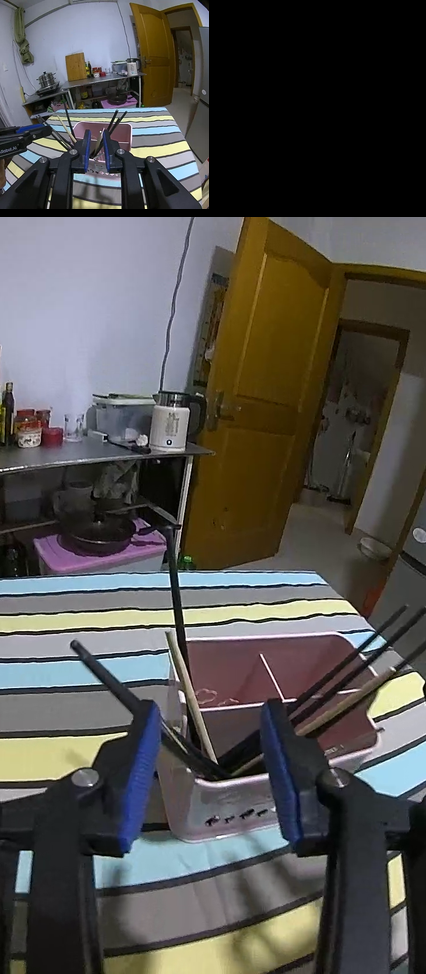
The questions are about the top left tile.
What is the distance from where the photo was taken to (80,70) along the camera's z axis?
1.466 m

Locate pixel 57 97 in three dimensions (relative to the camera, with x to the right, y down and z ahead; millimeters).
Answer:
(-634, -102, 1244)

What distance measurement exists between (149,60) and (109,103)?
0.944m

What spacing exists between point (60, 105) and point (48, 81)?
39.5cm

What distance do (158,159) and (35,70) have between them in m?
1.891

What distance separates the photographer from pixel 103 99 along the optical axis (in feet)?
5.396

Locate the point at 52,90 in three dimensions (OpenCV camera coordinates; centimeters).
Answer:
(-66.6, -19.3, 115.5)

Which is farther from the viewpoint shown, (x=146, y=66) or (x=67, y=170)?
(x=146, y=66)

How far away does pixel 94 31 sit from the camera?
4.286ft

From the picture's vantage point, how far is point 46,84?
1192 mm

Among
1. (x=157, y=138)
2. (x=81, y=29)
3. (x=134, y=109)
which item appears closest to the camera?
(x=157, y=138)

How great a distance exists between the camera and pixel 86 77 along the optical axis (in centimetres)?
154.0

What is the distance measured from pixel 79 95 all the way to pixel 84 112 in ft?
3.279

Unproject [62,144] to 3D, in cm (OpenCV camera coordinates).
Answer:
(-9.6, 9.3, 20.2)

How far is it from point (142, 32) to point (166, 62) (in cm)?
67.3

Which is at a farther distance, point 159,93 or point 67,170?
point 159,93

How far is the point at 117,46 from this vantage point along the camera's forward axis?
1.482 metres

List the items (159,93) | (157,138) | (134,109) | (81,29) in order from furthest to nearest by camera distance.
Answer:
(159,93) > (81,29) > (134,109) > (157,138)

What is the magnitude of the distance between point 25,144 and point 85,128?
0.187 m

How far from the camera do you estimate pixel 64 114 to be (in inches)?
24.13

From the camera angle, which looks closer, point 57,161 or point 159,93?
point 57,161

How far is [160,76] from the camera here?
1497 millimetres

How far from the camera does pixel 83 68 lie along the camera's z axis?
1462 millimetres
